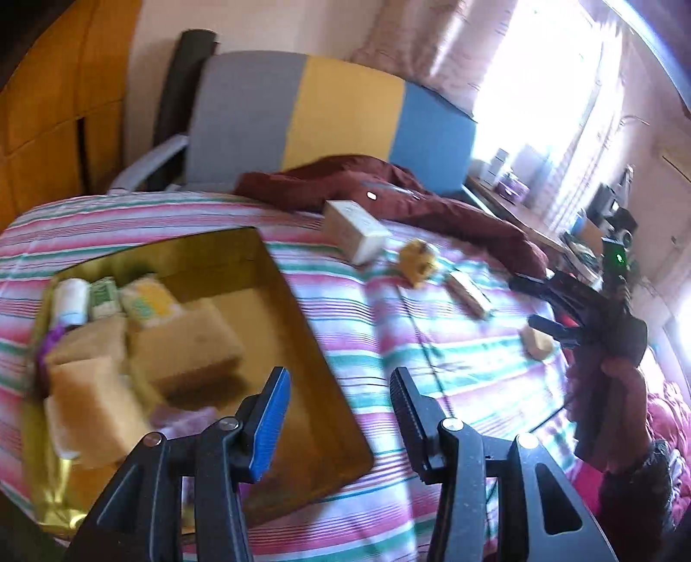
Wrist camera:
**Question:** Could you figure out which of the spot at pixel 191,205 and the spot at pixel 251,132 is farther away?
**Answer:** The spot at pixel 251,132.

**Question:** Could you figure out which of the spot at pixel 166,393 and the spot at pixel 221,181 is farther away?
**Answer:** The spot at pixel 221,181.

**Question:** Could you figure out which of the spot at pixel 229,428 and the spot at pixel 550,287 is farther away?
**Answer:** The spot at pixel 550,287.

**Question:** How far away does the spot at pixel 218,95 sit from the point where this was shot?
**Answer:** 64 cm.

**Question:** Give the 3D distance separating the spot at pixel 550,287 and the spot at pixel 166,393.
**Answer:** 33 cm.

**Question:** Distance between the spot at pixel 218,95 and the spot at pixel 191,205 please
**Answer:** 64 cm.

